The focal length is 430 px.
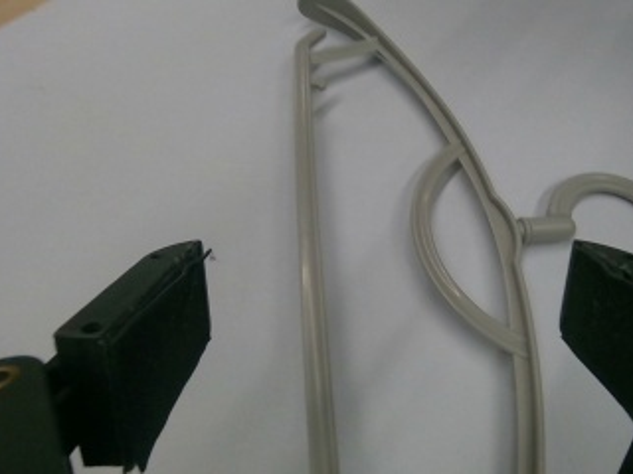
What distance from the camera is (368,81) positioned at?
0.284 metres

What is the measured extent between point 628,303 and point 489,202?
148 millimetres

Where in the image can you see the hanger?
(315,297)

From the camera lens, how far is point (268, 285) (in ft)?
0.702

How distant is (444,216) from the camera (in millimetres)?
222

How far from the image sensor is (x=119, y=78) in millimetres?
311

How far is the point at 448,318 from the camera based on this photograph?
0.195 meters

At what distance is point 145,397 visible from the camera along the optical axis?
7.3 cm

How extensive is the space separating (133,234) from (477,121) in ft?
0.688

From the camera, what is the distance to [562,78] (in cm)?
26.7

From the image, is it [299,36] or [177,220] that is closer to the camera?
[177,220]

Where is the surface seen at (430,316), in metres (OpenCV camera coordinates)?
(0.053, 0.037, 0.196)

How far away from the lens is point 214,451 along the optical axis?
6.99 inches

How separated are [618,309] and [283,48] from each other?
11.42 inches

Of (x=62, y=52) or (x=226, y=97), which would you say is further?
(x=62, y=52)

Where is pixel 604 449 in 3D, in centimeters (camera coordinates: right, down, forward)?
(11.3, 8.3, 16.1)

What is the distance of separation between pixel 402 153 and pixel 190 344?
192mm

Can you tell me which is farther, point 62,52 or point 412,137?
point 62,52
